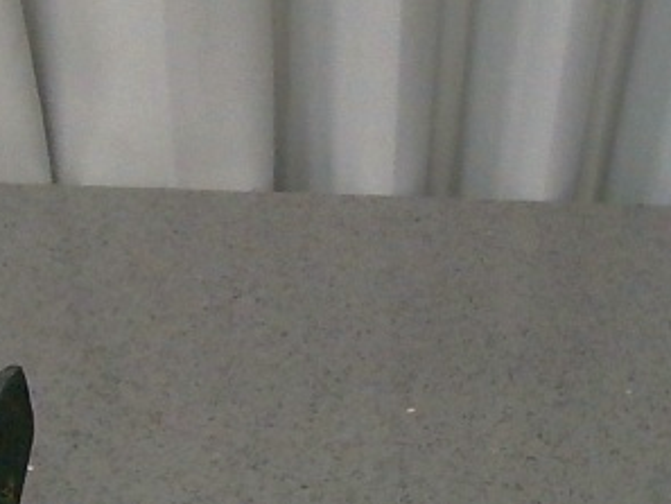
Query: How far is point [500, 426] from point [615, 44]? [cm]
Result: 32.8 centimeters
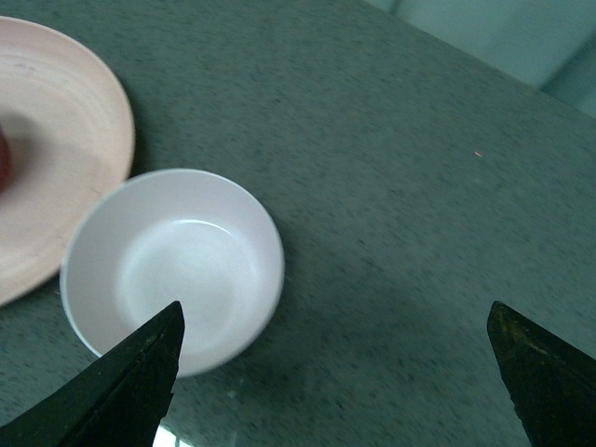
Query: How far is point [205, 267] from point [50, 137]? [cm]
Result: 15.8 centimeters
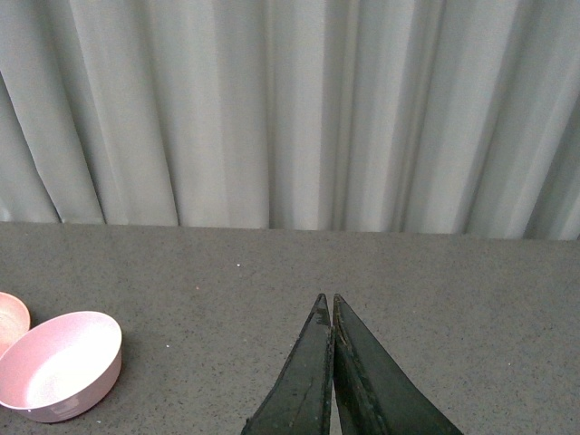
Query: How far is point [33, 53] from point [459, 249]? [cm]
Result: 74.0 centimeters
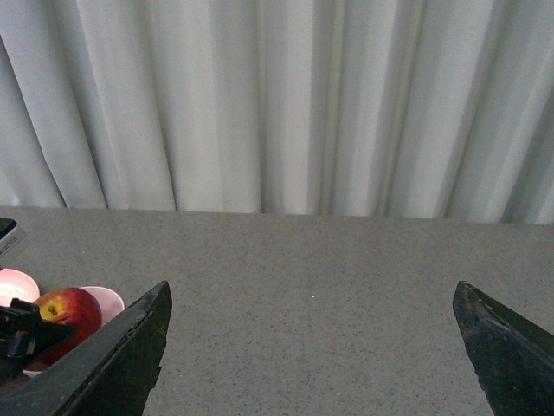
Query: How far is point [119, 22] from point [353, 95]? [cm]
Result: 38.9 centimeters
